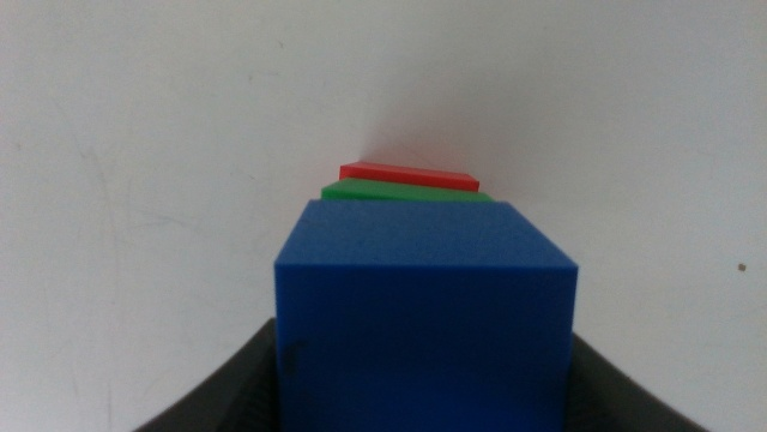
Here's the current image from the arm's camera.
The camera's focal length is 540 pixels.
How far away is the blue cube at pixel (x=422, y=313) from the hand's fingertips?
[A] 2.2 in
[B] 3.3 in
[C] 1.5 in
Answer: [C]
